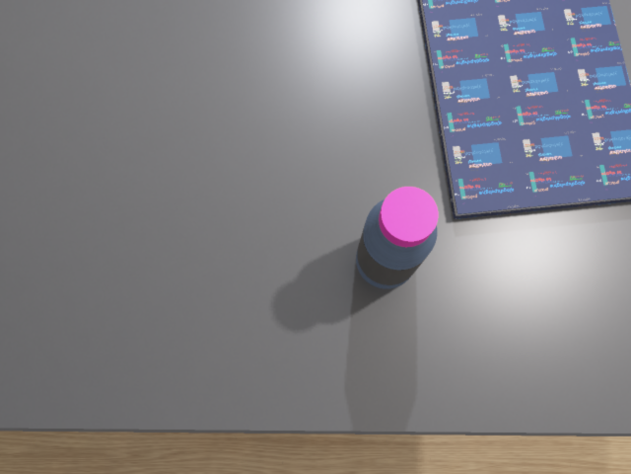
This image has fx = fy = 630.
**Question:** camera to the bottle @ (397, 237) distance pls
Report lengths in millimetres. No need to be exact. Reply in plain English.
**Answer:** The distance between the camera and the bottle @ (397, 237) comes out to 328 millimetres.

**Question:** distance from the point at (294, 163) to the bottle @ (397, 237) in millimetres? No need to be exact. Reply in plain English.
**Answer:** The Euclidean distance from the point at (294, 163) to the bottle @ (397, 237) measures 151 millimetres.

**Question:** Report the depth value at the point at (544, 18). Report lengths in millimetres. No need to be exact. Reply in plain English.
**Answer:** The camera sees the point at (544, 18) at a depth of 472 millimetres.

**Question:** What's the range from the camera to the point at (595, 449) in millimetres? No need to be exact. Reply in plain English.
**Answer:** In camera coordinates, the point at (595, 449) has a depth of 1043 millimetres.

